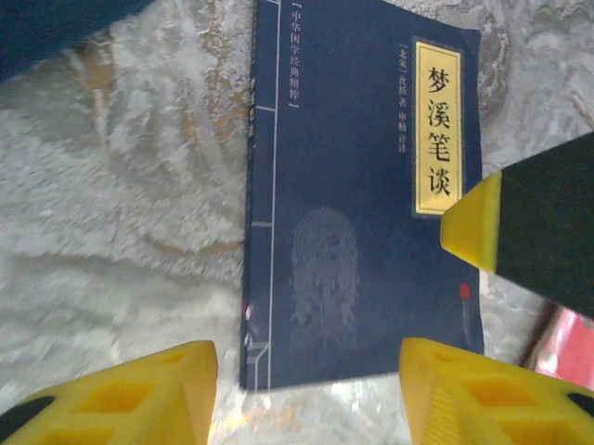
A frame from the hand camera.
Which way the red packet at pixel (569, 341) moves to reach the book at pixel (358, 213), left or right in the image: left.
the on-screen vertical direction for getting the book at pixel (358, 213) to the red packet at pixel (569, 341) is down
